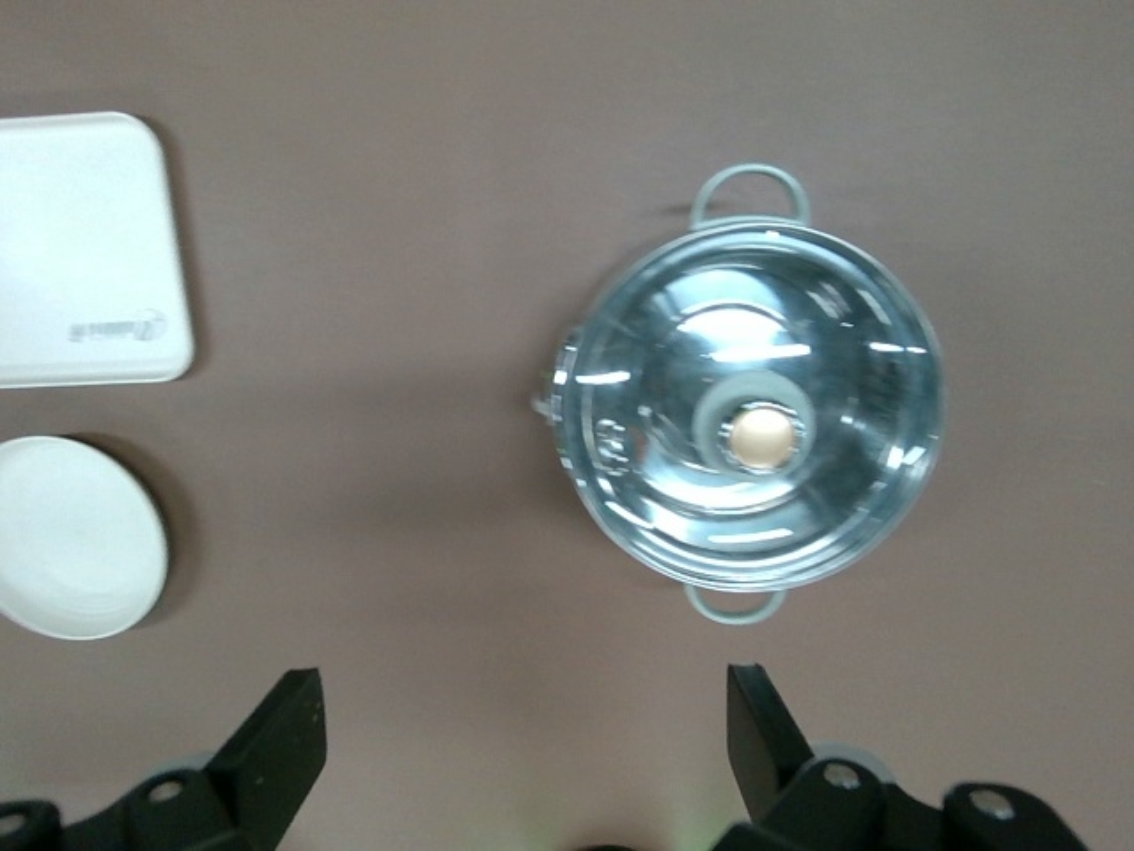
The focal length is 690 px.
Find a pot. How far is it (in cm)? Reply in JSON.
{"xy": [753, 435], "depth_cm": 39.0}
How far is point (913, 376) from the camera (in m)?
0.451
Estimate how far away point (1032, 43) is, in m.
0.492
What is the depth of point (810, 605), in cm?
59.8
